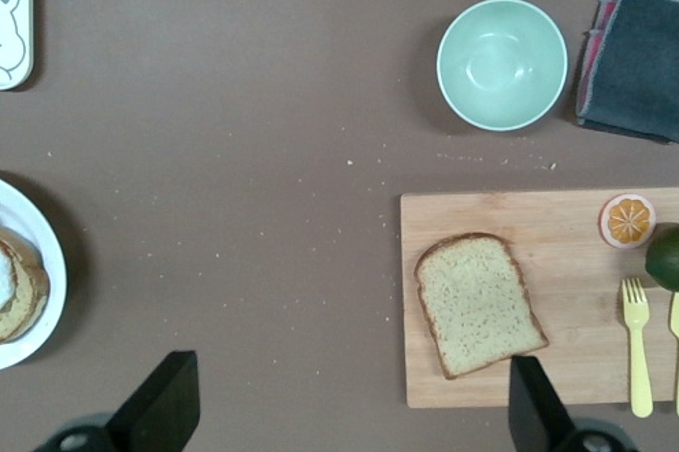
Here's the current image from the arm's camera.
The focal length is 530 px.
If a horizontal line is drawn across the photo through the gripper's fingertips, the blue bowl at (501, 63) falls above it.
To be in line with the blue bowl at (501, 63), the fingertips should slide 12 cm right.
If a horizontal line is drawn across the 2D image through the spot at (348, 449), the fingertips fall above it.
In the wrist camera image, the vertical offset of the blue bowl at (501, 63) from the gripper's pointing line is 13 cm up.
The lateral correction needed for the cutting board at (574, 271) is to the right.
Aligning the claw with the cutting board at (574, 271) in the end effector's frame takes 20 cm right and 9 cm down.
